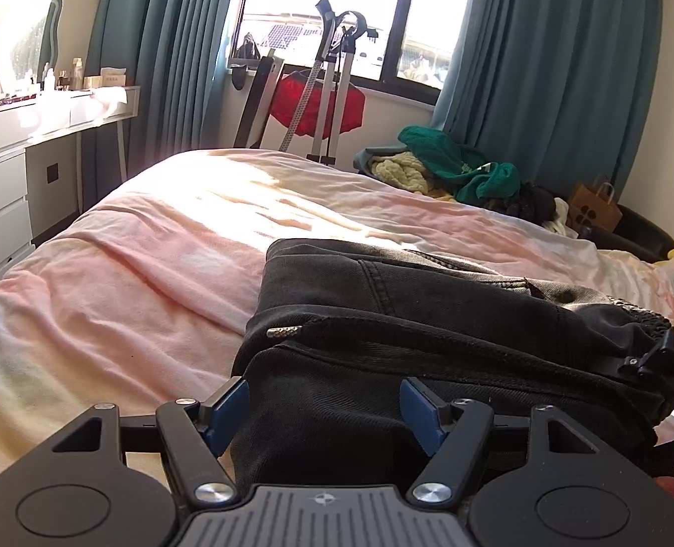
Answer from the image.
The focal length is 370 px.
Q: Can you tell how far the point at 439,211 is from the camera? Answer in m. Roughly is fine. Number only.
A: 0.7
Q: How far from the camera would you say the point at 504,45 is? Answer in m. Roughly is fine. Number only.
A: 1.5
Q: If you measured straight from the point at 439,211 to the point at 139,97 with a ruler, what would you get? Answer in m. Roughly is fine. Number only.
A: 1.7
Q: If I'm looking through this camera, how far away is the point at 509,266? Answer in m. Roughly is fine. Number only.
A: 0.6
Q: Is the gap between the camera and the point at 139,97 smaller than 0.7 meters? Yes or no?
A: no
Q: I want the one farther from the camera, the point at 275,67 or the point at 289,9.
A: point at 289,9
